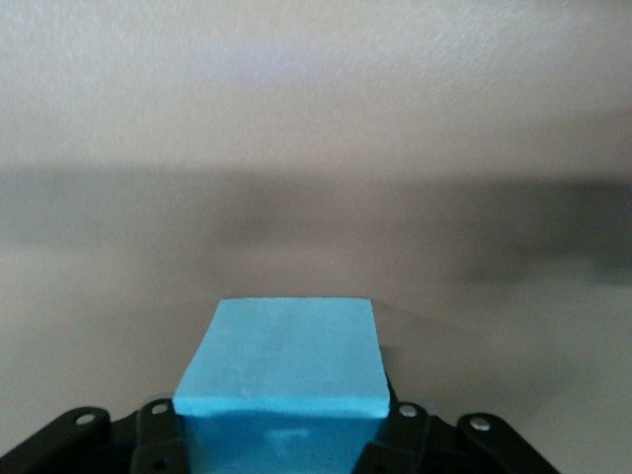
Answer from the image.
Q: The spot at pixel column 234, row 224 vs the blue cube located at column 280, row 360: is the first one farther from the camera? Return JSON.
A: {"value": true}
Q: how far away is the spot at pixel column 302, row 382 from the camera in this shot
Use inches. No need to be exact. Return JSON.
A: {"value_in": 4}
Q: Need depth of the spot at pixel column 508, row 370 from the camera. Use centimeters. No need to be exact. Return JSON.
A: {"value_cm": 16}
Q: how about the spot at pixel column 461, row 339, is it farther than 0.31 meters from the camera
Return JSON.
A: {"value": false}
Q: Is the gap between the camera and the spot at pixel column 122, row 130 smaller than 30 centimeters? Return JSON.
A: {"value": true}
